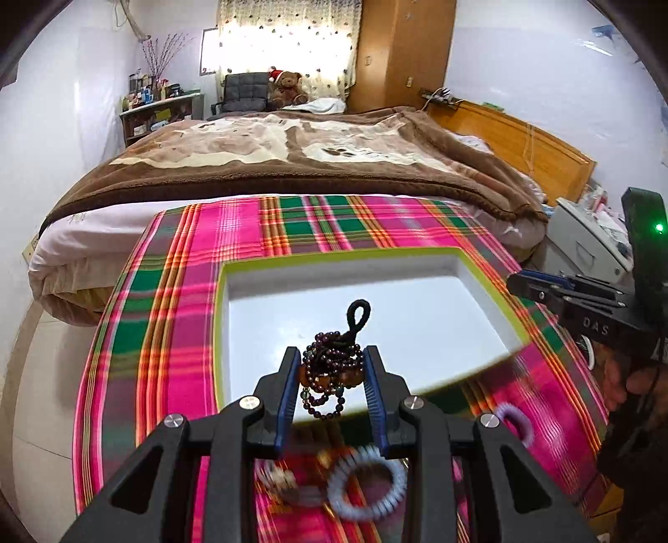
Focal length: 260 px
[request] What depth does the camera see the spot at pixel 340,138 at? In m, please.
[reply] about 1.053 meters
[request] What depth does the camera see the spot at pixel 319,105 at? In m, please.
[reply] about 1.917 meters
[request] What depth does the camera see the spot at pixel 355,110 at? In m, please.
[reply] about 2.009 meters
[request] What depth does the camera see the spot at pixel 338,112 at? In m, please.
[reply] about 1.945 meters
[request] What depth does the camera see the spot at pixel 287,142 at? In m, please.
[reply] about 0.938 meters
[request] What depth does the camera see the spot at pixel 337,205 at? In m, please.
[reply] about 0.394 meters
